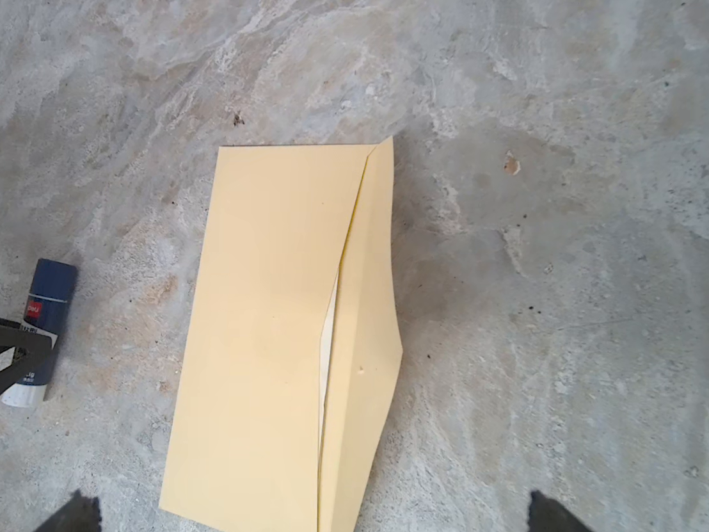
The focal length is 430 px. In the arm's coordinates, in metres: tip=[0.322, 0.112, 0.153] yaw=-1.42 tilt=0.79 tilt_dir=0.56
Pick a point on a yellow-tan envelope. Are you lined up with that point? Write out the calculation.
Yellow-tan envelope: at (269, 330)
Going straight down, the gripper lands at: (406, 448)
Gap right in the picture ≈ -0.078 m
Gap up in the picture ≈ 0.060 m
Picture right, in the arm's axes = (cos(yaw), sin(yaw)) = (cos(-1.42), sin(-1.42)) = (0.150, -0.989)
Picture up, in the arm's axes = (-sin(yaw), cos(yaw)) = (0.989, 0.150)
Move = gap right × picture right + gap up × picture up = -0.078 × (0.150, -0.989) + 0.060 × (0.989, 0.150) = (0.048, 0.086) m
Target = tip + move = (0.322, 0.112) + (0.048, 0.086) = (0.370, 0.198) m
Length of the move = √(0.048² + 0.086²) = 0.098 m
Lined up (within 0.02 m)? 0.098 ≥ 0.02, so no
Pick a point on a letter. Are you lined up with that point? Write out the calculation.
Letter: at (327, 342)
Going straight down, the gripper lands at: (406, 448)
Gap right in the picture ≈ -0.042 m
Gap up in the picture ≈ 0.052 m
Picture right, in the arm's axes = (cos(yaw), sin(yaw)) = (cos(-1.42), sin(-1.42)) = (0.150, -0.989)
Picture up, in the arm's axes = (-sin(yaw), cos(yaw)) = (0.989, 0.150)
Move = gap right × picture right + gap up × picture up = -0.042 × (0.150, -0.989) + 0.052 × (0.989, 0.150) = (0.045, 0.049) m
Target = tip + move = (0.322, 0.112) + (0.045, 0.049) = (0.367, 0.161) m
Length of the move = √(0.045² + 0.049²) = 0.067 m
Lined up (within 0.02 m)? 0.067 ≥ 0.02, so no
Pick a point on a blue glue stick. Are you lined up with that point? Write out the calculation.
Blue glue stick: at (47, 293)
Going straight down, the gripper lands at: (406, 448)
Gap right in the picture ≈ -0.242 m
Gap up in the picture ≈ 0.091 m
Picture right, in the arm's axes = (cos(yaw), sin(yaw)) = (cos(-1.42), sin(-1.42)) = (0.150, -0.989)
Picture up, in the arm's axes = (-sin(yaw), cos(yaw)) = (0.989, 0.150)
Move = gap right × picture right + gap up × picture up = -0.242 × (0.150, -0.989) + 0.091 × (0.989, 0.150) = (0.054, 0.253) m
Target = tip + move = (0.322, 0.112) + (0.054, 0.253) = (0.376, 0.365) m
Length of the move = √(0.054² + 0.253²) = 0.259 m
Lined up (within 0.02 m)? 0.259 ≥ 0.02, so no
